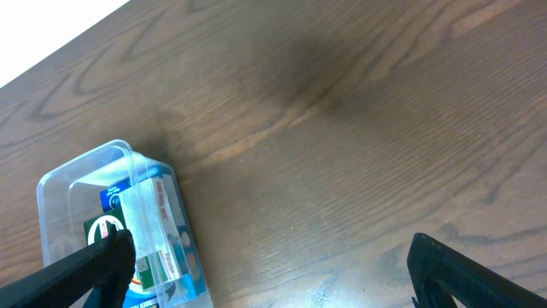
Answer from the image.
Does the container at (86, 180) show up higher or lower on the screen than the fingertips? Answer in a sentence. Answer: In the 2D image, the container at (86, 180) appears higher than the fingertips.
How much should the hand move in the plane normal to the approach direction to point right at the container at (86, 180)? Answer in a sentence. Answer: It's 0.225 m left and 0.099 m down.
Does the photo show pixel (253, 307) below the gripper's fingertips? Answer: Yes.
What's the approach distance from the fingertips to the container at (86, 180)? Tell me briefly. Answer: About 0.216 m along the axis.
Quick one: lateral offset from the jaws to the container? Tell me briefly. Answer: Roughly 0.225 m left for the container.
